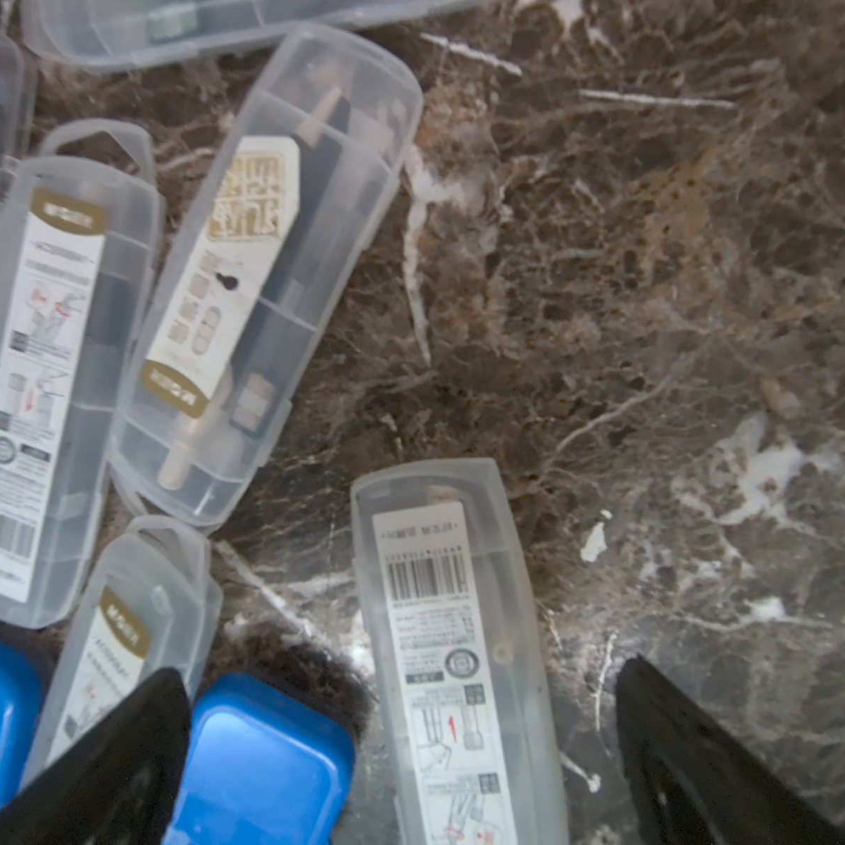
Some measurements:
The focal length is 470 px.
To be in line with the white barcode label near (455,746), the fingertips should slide 1.4 centimetres to the right.
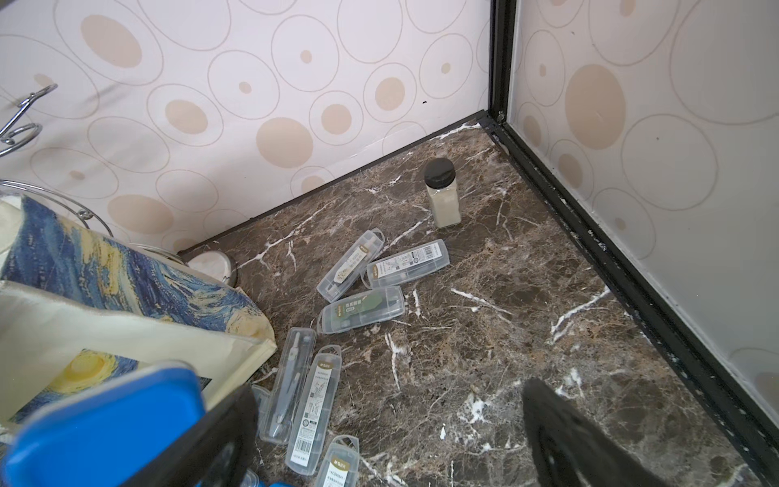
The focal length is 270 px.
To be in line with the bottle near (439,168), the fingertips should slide 6.7 centimetres to the right.
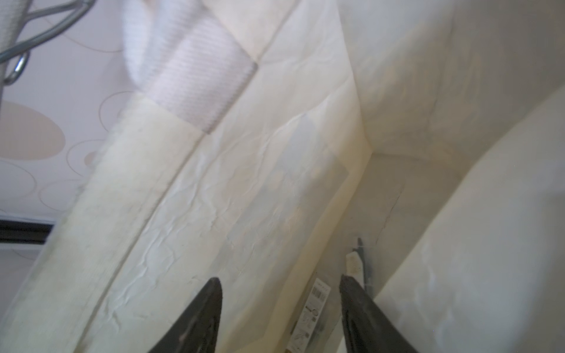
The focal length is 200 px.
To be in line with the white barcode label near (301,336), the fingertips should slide 2.9 centimetres to the right.
